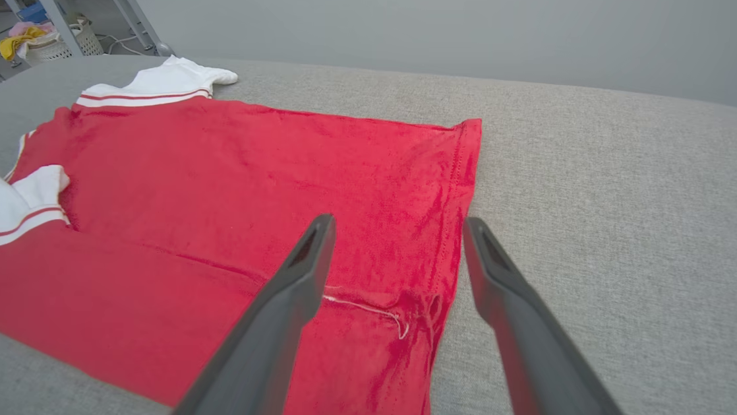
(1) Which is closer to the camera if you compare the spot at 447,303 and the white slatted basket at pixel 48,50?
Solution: spot at 447,303
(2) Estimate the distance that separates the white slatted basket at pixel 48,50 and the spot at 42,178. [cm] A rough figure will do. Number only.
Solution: 141
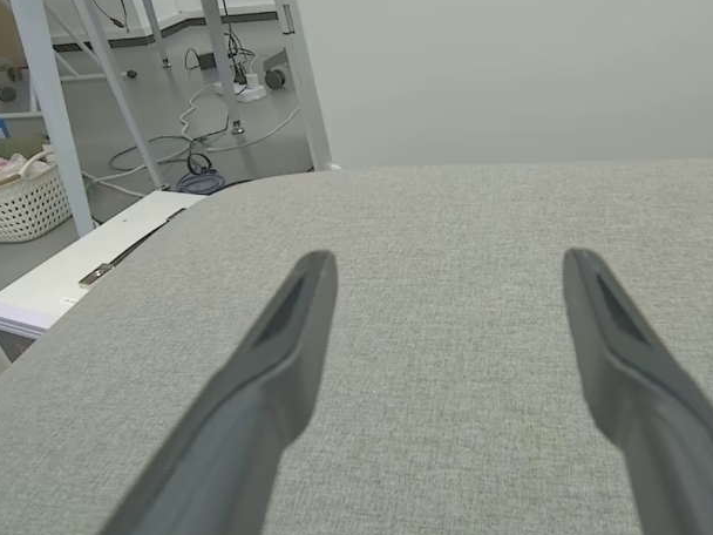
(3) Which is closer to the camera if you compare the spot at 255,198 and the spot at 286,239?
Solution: spot at 286,239
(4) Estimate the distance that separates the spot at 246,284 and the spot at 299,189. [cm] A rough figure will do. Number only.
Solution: 15
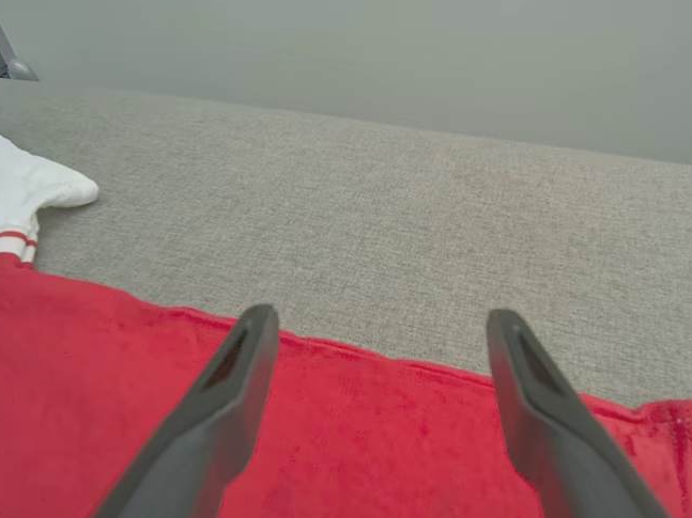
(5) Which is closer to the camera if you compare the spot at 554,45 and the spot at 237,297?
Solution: spot at 237,297
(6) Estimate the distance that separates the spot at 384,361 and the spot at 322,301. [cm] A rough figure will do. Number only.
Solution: 4
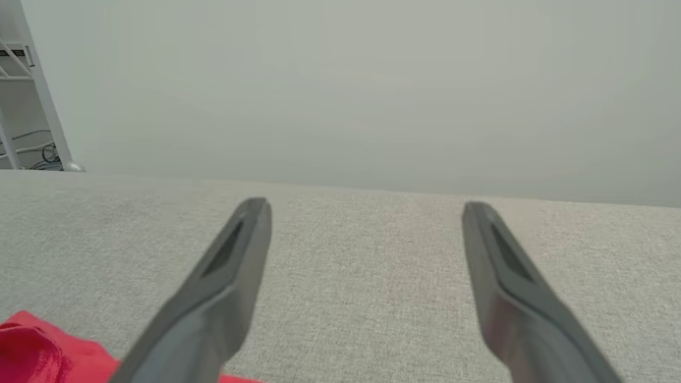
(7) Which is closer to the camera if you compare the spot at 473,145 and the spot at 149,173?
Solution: spot at 473,145
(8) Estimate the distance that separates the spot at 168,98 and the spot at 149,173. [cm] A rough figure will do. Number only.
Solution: 16
